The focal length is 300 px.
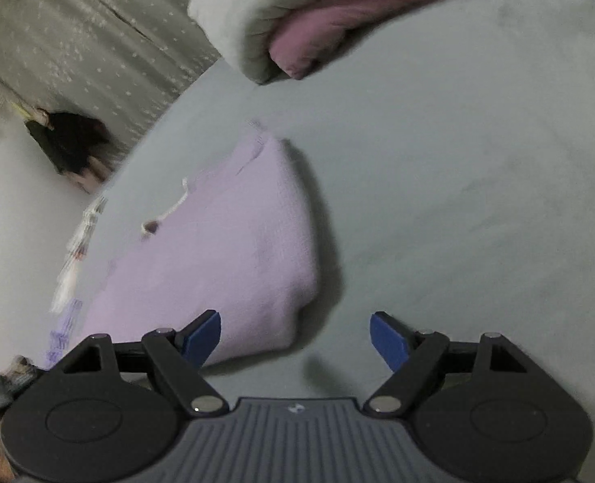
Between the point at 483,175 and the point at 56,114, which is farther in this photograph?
the point at 56,114

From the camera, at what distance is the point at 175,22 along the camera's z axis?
1614 millimetres

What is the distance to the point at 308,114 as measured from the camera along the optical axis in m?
0.317

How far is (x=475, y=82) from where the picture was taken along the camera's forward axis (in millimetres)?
182

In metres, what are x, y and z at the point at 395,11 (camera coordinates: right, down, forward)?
(0.140, -0.330, 0.325)

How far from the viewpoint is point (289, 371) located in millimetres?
172

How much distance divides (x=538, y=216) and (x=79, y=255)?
1406mm

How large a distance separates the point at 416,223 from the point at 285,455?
0.149 m

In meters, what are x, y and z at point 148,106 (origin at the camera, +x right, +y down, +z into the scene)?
(-1.188, -1.080, 2.045)

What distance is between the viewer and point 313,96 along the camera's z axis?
33.4 centimetres

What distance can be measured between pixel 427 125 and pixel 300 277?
0.142 meters

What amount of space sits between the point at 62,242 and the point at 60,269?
237 millimetres

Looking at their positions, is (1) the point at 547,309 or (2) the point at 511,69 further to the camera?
(2) the point at 511,69

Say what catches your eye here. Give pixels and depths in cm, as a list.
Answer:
- grey patterned curtain (93, 52): 156.7 cm

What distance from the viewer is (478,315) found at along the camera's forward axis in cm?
11.9

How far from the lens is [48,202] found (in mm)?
1793

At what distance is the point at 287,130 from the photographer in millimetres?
331

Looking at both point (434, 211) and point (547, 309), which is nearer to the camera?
point (547, 309)
